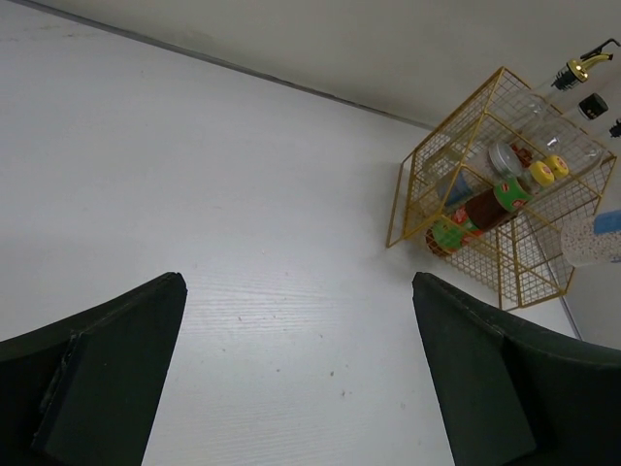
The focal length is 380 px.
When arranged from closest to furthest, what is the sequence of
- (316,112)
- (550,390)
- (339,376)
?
(550,390)
(339,376)
(316,112)

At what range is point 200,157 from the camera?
1.683 ft

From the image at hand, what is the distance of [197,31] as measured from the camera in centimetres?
58.2

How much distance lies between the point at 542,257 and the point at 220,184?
702mm

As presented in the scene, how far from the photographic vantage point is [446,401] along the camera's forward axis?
114 mm

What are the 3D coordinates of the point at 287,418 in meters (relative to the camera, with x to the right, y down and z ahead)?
(-0.028, 0.197, 0.413)

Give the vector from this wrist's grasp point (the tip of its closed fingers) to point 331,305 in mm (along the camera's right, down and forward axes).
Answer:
(30, 73, 358)

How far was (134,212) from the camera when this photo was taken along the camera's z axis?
435 millimetres

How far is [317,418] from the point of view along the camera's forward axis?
1.408 ft

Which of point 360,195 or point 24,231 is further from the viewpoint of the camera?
point 360,195

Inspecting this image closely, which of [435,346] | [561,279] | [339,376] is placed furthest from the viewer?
[561,279]

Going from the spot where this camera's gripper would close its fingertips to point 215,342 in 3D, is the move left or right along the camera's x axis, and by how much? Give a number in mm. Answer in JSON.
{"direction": "left", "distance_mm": 101}

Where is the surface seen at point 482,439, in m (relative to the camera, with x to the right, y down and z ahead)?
(0.041, 0.049, 0.091)

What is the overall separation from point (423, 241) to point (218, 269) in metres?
0.36

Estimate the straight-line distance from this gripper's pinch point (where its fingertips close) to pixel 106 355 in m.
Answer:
0.07

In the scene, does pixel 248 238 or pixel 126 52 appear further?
pixel 126 52

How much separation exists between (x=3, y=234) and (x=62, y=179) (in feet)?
0.27

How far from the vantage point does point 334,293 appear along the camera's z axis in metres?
0.52

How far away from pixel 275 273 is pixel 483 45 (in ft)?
1.91

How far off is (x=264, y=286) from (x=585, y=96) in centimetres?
50.9

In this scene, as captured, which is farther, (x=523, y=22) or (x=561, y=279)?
(x=561, y=279)

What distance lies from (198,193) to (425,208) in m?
0.36

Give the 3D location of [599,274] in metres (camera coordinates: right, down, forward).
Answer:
(0.600, 0.075, 0.787)

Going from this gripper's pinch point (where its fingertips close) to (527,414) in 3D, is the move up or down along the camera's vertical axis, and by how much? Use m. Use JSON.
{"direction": "down", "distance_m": 0.017}

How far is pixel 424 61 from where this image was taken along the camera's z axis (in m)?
0.71

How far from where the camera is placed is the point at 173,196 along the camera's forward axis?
0.47 meters

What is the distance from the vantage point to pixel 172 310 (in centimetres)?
13.7
